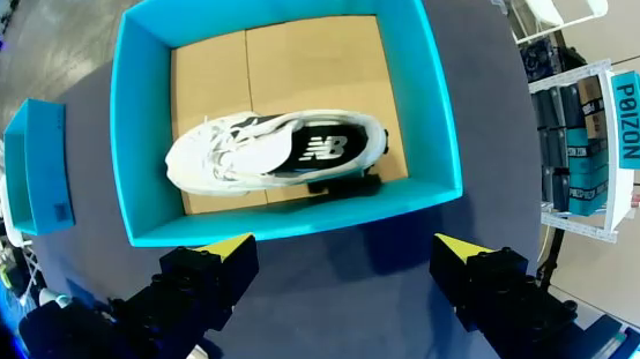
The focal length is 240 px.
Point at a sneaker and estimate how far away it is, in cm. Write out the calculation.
Pixel: (240, 154)
Edge pixels: (270, 117), (282, 186)
Span in pixels = √((282 - 270)² + (186 - 117)²) = 70 px
True span ≈ 7.2 cm
Depth = focal length × true span / span in pixels = 240 × 7.2 / 70 = 24.7 cm
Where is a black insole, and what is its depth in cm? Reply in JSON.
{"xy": [322, 148], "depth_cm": 29.6}
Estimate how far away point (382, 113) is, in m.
0.355
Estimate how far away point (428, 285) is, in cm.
36.1
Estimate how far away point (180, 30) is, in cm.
27.6
